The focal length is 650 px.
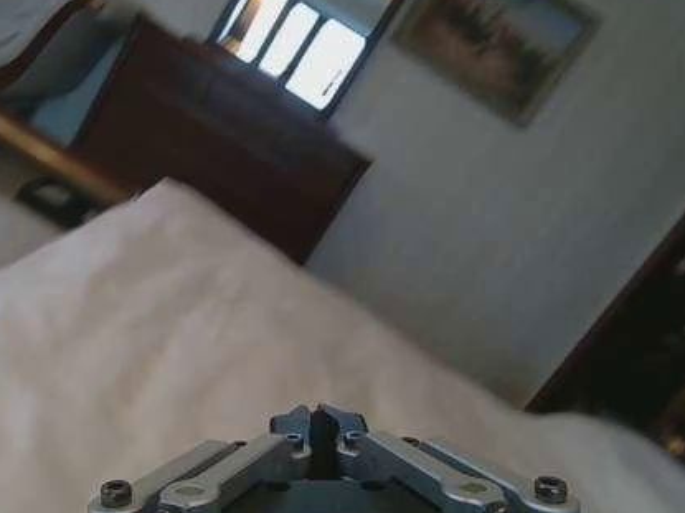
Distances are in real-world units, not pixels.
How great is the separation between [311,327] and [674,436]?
5.936 ft

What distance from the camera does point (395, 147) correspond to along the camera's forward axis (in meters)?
3.25

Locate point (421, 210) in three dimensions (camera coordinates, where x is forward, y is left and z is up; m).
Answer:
(3.340, -0.388, 0.228)

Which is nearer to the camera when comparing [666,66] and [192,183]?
[192,183]

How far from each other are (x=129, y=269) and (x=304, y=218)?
1994mm

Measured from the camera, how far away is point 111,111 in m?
2.67

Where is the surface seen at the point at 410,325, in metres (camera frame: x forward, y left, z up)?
(3.478, -0.347, -0.368)

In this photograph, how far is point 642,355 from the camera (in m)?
3.45

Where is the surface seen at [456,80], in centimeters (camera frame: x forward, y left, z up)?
(320.2, -53.3, 83.9)

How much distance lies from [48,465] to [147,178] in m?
2.45

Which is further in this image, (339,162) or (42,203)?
(339,162)

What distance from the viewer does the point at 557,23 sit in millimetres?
3185

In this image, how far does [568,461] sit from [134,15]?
7.384 feet

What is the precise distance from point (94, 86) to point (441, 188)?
5.701 ft

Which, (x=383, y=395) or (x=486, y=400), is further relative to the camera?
(x=486, y=400)

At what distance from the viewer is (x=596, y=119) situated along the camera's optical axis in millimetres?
3310

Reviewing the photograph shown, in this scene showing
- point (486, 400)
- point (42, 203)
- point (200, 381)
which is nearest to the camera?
point (200, 381)

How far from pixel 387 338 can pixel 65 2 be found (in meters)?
1.83

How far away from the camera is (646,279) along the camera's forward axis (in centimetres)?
339.3

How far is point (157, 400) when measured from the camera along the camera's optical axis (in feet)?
2.03

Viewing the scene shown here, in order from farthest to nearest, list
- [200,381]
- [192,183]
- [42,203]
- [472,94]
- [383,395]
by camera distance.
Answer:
[472,94] > [192,183] > [42,203] > [383,395] > [200,381]

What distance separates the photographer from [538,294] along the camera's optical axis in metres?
3.50

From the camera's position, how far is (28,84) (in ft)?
8.10
